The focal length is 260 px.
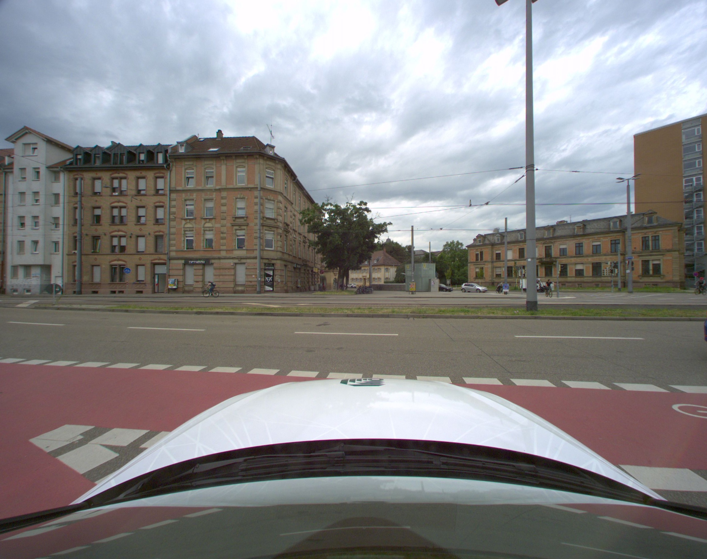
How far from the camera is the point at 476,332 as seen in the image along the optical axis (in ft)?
24.1

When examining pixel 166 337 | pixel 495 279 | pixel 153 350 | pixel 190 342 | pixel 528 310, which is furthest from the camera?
pixel 495 279

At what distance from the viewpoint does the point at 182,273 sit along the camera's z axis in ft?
97.2

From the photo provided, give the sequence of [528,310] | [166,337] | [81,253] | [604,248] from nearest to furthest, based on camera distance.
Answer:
1. [166,337]
2. [528,310]
3. [81,253]
4. [604,248]

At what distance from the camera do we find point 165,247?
2982 centimetres

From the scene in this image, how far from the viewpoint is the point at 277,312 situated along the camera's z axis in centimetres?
1108

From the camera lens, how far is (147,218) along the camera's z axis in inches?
1179

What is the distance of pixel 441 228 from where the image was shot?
20738 millimetres

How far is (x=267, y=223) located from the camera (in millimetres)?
29649

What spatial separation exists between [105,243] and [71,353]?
110 ft

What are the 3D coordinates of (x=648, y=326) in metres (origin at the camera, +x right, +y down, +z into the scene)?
(8.81, 1.45, 8.04)

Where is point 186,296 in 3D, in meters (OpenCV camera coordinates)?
(-17.59, 1.84, 27.02)

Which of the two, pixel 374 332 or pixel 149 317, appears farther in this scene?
pixel 149 317

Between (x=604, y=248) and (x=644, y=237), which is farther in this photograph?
(x=604, y=248)

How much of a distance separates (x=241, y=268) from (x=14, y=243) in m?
26.4

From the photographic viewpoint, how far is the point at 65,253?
3050 centimetres

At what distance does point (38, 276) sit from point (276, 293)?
2780cm

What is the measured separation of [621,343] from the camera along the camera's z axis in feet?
19.7

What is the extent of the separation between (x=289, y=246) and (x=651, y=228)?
2382 inches

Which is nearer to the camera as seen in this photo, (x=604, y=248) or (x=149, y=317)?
(x=149, y=317)

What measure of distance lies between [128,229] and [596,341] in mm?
40255

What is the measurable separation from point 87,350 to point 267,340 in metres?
4.02

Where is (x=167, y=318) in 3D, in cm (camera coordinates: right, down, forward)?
(-776, 164, 1073)
